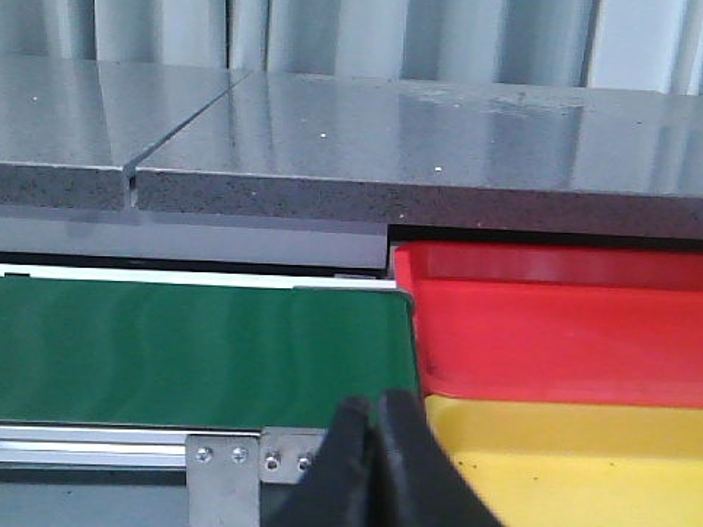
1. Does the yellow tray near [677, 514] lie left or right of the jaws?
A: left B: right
B
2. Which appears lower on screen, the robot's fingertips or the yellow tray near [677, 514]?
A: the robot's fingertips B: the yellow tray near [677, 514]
B
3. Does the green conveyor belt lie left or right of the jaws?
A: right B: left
B
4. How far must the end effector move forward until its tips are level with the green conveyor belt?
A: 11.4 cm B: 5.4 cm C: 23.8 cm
C
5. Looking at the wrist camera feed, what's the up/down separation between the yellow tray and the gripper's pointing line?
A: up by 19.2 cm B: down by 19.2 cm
B
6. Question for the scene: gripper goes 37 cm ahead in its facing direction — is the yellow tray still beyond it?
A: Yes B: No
B
